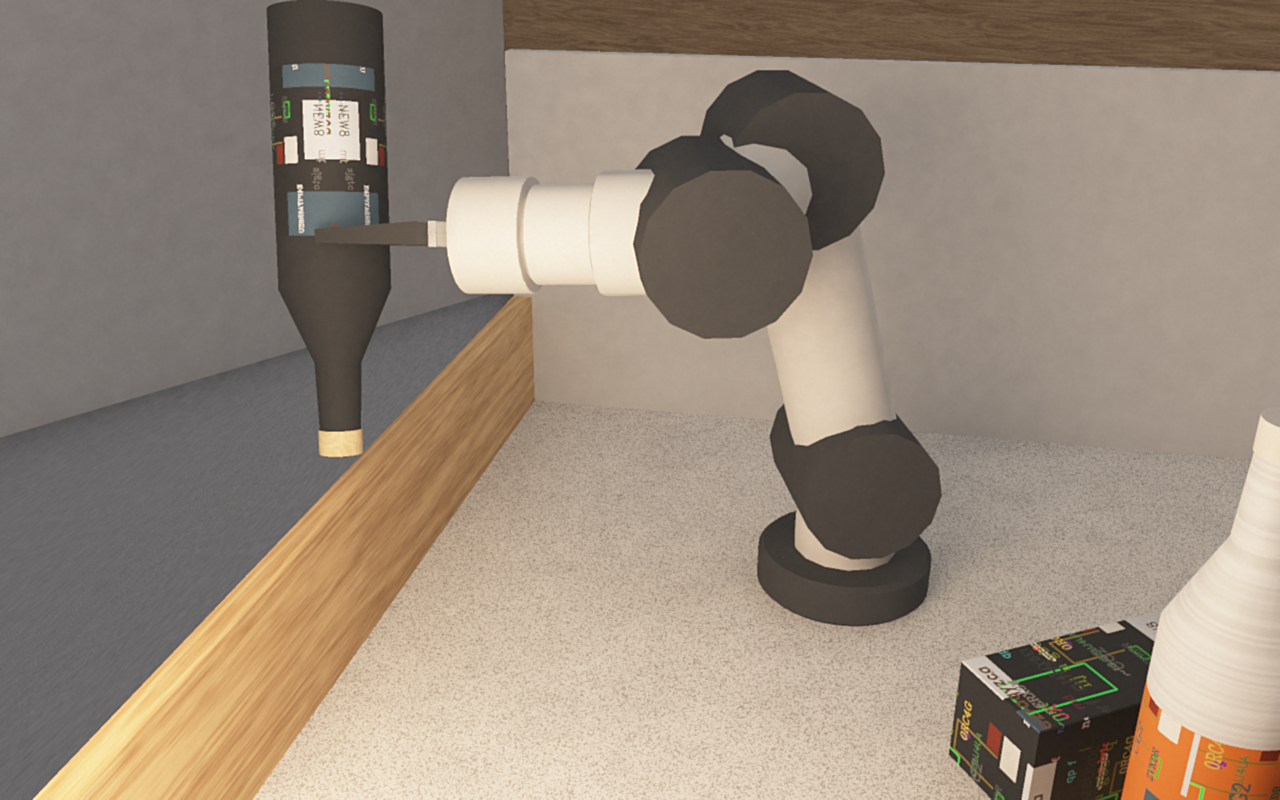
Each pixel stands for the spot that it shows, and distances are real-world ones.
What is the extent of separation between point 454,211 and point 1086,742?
1.655 ft

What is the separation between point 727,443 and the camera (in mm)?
1206

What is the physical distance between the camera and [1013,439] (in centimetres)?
121.9

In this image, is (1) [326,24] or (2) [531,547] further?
(2) [531,547]

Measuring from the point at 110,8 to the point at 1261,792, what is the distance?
11.465 ft

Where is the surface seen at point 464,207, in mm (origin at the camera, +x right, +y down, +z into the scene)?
(-112, -123, 747)

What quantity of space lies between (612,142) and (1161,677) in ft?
2.56

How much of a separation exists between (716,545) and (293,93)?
0.51m

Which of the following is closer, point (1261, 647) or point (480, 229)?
point (1261, 647)

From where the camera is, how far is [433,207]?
431.3 cm

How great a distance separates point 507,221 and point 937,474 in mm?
370

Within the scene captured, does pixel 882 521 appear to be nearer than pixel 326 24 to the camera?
No

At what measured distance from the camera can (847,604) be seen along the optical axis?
888 millimetres

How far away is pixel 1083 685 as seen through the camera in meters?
0.71

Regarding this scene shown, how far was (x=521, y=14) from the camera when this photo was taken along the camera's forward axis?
425.1 centimetres

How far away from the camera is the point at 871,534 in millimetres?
878

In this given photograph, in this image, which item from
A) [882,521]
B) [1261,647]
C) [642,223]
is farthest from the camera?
[882,521]

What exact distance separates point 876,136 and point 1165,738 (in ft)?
1.31

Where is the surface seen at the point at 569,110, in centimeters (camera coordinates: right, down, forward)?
(-7.1, -29.2, 117.5)

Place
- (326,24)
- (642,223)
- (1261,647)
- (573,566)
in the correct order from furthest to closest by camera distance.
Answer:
(573,566) → (326,24) → (642,223) → (1261,647)

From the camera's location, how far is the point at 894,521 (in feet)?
2.88

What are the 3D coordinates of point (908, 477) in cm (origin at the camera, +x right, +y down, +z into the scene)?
(19.9, 5.7, 86.3)

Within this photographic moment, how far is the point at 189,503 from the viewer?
3.00m
